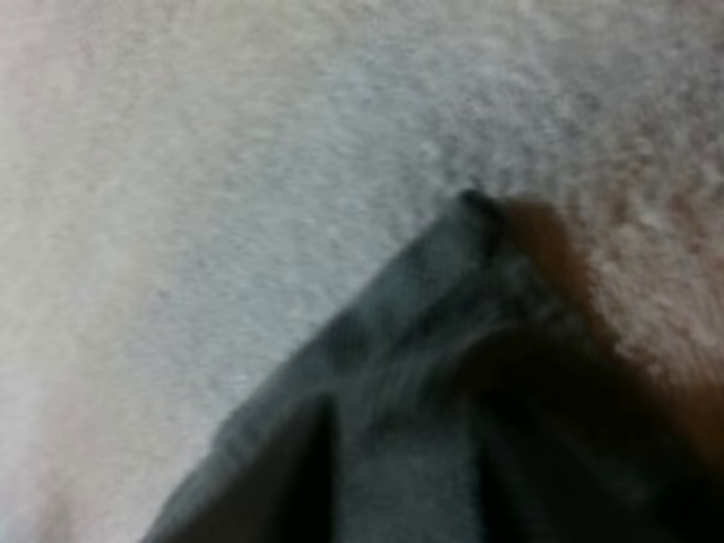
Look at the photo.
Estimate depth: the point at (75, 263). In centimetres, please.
29.7 cm
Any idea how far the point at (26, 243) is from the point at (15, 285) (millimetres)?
32 mm
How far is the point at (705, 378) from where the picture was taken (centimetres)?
13.2 cm
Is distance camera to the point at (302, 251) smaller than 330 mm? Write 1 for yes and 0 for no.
1
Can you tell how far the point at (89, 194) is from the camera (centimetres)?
27.5 cm
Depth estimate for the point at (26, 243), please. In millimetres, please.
326 mm
